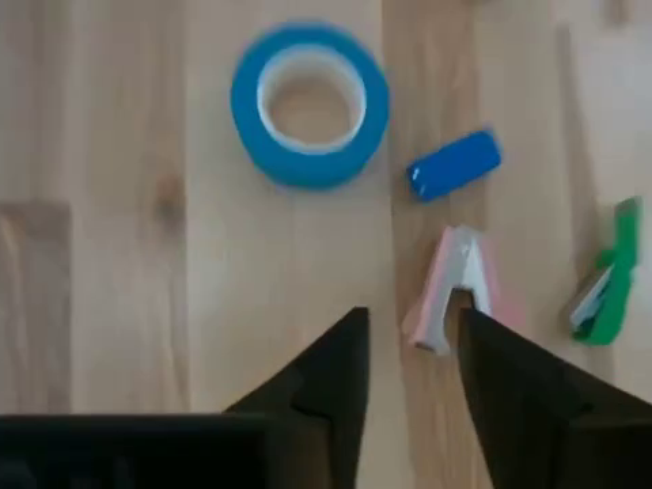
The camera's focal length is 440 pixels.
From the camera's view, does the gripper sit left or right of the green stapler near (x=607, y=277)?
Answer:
Left
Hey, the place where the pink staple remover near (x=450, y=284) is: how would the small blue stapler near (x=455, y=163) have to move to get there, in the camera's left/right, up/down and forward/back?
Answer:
Left: 0.2 cm, down: 5.0 cm, forward: 0.3 cm
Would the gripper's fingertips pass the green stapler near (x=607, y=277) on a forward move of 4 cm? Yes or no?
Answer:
No
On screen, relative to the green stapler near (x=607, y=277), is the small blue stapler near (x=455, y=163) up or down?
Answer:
Up
